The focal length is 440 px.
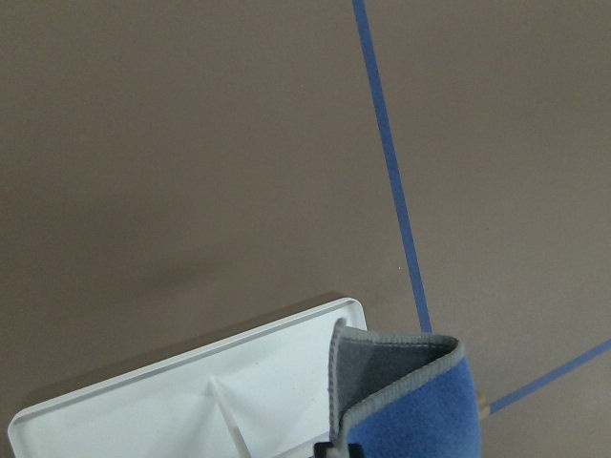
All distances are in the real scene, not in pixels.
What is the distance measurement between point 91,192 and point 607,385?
1.658 feet

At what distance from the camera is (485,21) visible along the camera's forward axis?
362 mm

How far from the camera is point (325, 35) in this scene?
1.022ft

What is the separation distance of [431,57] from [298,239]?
178mm

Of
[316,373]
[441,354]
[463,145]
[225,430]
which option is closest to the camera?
[441,354]

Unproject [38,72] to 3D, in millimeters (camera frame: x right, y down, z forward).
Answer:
(-150, -89, 249)

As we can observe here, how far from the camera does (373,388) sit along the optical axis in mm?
159

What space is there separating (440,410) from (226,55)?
9.50 inches

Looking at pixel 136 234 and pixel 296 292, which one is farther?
pixel 296 292

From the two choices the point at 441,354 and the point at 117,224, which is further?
the point at 117,224

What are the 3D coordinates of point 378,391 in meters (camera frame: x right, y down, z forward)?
(0.025, 0.055, 0.152)

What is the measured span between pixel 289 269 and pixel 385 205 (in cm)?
8.9

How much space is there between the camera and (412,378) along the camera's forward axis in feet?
0.51

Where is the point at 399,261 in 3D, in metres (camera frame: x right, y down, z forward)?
(0.073, 0.024, 0.346)

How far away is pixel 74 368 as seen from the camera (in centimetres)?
26.5

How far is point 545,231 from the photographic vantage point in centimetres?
40.2

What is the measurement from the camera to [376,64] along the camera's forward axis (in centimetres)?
32.8

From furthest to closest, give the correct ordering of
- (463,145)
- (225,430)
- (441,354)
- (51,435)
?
(463,145), (225,430), (51,435), (441,354)

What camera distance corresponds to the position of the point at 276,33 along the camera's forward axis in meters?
0.30

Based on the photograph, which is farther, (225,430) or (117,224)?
(225,430)

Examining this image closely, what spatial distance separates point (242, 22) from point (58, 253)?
18.4cm

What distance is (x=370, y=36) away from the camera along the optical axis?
32.5 centimetres

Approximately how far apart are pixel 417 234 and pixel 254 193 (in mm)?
136
